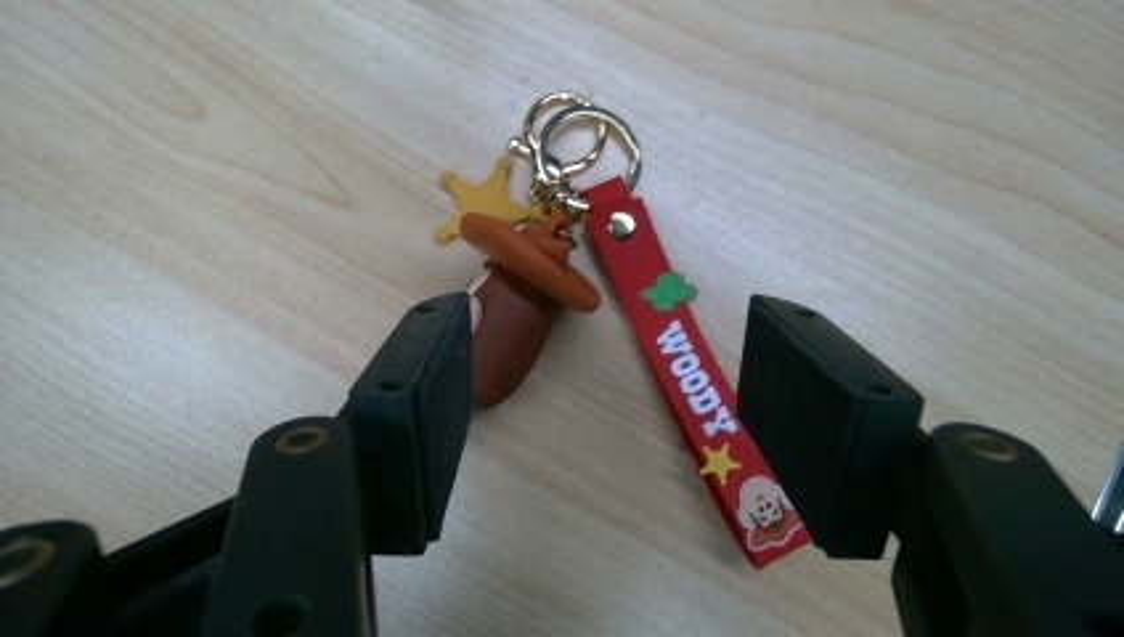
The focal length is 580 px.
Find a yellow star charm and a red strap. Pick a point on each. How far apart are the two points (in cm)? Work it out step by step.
Yellow star charm: at (481, 197), depth: about 16.0 cm
Red strap: at (653, 287), depth: about 15.7 cm
Offset across the image: about 5.4 cm
Depth offset = 16.0 - 15.7 = 0.3 cm
Straight-line distance = sqrt(offset across the image^2 + depth offset^2) = sqrt(5.4^2 + 0.3^2) = 5.4 cm
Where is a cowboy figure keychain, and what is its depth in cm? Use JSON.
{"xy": [528, 285], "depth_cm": 13.5}
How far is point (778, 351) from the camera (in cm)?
9.1
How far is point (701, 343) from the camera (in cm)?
15.6
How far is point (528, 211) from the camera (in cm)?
16.0
